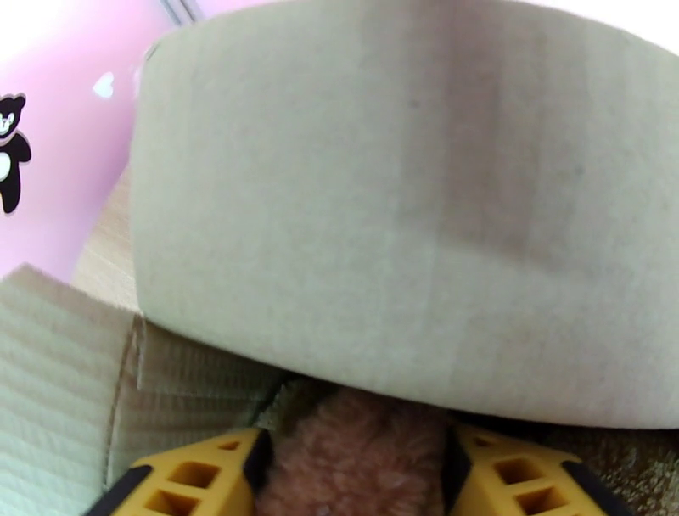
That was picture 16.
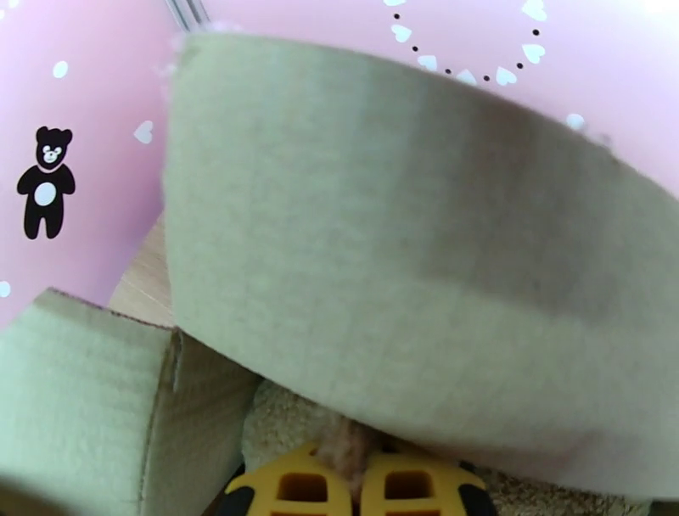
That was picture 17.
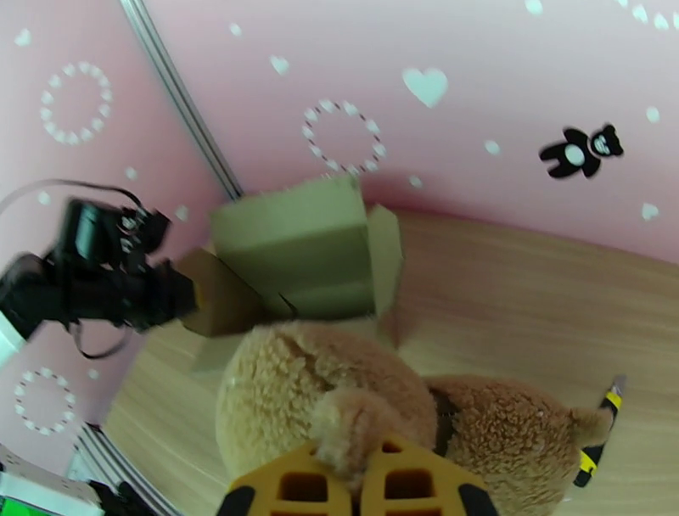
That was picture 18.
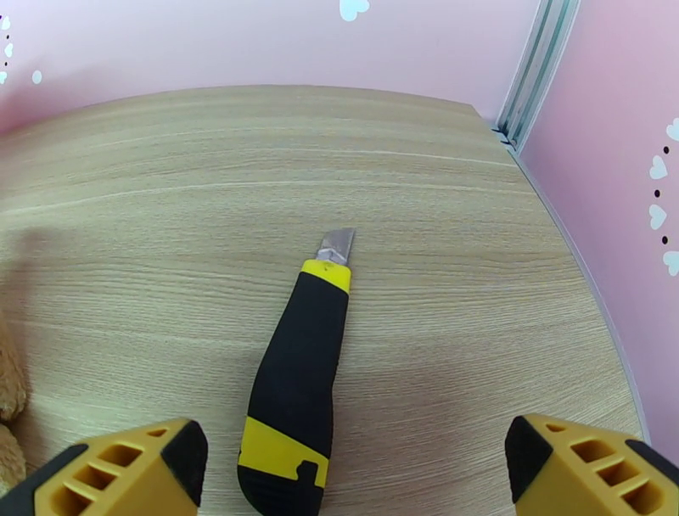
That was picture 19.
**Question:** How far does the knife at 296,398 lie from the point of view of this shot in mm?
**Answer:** Roughly 147 mm.

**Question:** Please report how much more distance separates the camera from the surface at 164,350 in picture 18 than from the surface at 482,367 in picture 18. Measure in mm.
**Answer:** Something like 169 mm.

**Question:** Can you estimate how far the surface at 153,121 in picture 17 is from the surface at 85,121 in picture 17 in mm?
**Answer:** I get 116 mm.

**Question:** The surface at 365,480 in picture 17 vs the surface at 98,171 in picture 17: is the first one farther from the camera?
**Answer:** no

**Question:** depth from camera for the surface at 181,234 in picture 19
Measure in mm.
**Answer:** It's about 218 mm away.

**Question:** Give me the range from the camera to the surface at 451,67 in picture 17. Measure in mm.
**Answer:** The surface at 451,67 in picture 17 sits about 329 mm away.

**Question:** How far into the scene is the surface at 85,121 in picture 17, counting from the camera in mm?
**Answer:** 324 mm.

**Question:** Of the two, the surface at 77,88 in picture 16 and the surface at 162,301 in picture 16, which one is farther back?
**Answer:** The surface at 77,88 in picture 16, it's more distant.

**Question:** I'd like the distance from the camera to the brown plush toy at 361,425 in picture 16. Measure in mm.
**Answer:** 78 mm.

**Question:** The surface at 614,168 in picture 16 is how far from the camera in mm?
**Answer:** Estimated at 40 mm.

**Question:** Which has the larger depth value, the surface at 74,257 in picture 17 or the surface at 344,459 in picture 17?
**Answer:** That's the surface at 74,257 in picture 17.

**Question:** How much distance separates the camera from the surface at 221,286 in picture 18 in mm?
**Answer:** The depth is 508 mm.

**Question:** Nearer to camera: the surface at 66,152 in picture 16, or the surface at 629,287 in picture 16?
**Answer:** The closer one is the surface at 629,287 in picture 16.

